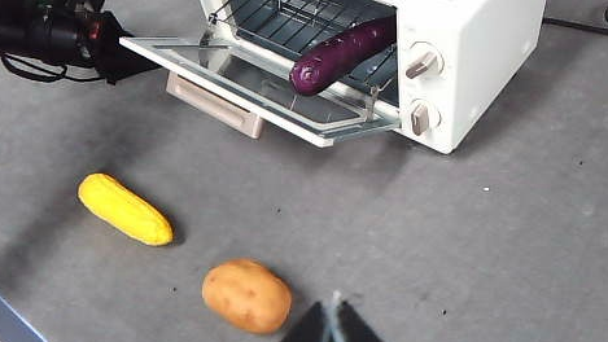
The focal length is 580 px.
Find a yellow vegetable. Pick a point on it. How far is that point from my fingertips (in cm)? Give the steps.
Where the fingertips would meet: pixel (332, 315), depth ≈ 13.4 cm
Yellow vegetable: pixel (103, 194), depth ≈ 64.9 cm
Ahead = object depth − fingertip depth = 64.9 − 13.4 = 51.5 cm
Right of the fingertips ≈ -25.5 cm
Down from the fingertips ≈ -3.5 cm
Distance = √(ahead² + right² + down²) = √(51.5² + (-25.5)² + (-3.5)²) = 57.6 cm
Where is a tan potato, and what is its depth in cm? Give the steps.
Pixel: (240, 289)
Opposite edges: (212, 268), (283, 321)
Size in the image = √((283 − 212)² + (321 − 268)²) = 89 px
Physical size ≈ 8.8 cm
Depth = focal length × physical size / size in the image = 580 × 8.8 / 89 = 57.3 cm
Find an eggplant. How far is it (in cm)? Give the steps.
Pixel: (332, 58)
Opposite edges: (333, 37), (354, 68)
Size in the image = √((354 − 333)² + (68 − 37)²) = 37 px
Physical size ≈ 3.7 cm
Depth = focal length × physical size / size in the image = 580 × 3.7 / 37 = 58.0 cm
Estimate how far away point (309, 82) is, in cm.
57.5
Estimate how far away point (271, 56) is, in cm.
73.1
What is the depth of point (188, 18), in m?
0.87
